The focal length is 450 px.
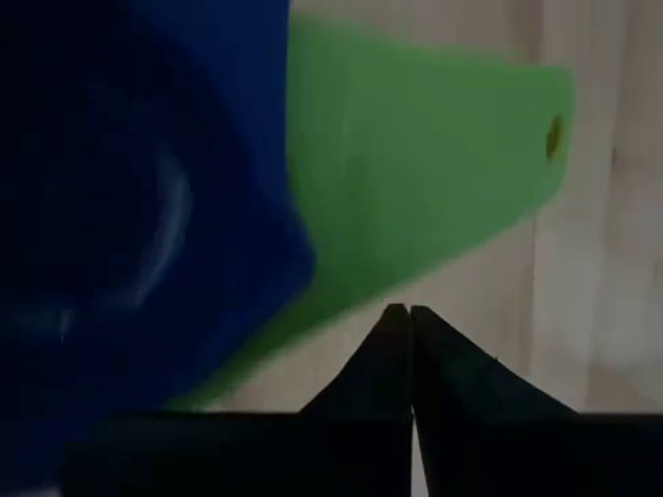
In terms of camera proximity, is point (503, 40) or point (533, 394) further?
point (503, 40)

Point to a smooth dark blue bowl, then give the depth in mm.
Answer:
(83, 236), 114 mm

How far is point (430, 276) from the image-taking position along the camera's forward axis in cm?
16.6

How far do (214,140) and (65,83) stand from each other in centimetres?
3.3

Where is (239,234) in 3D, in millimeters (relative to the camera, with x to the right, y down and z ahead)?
(-26, -4, 131)

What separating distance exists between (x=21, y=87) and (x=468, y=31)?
122mm

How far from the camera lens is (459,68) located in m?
0.144

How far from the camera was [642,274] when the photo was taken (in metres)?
0.225

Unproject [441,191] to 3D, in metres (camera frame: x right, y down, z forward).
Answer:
(0.039, -0.020, 0.155)

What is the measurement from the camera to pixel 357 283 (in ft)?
0.505

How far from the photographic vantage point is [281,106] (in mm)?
124

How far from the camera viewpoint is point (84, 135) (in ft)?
0.353

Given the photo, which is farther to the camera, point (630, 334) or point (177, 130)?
point (630, 334)

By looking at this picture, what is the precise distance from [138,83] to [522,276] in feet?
0.519

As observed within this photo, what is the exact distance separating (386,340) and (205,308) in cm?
6.9

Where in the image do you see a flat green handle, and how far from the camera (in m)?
(428, 180), 0.152 m

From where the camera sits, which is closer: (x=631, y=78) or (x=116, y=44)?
(x=116, y=44)

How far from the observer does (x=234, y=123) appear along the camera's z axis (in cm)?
12.0

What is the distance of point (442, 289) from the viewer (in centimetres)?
17.1
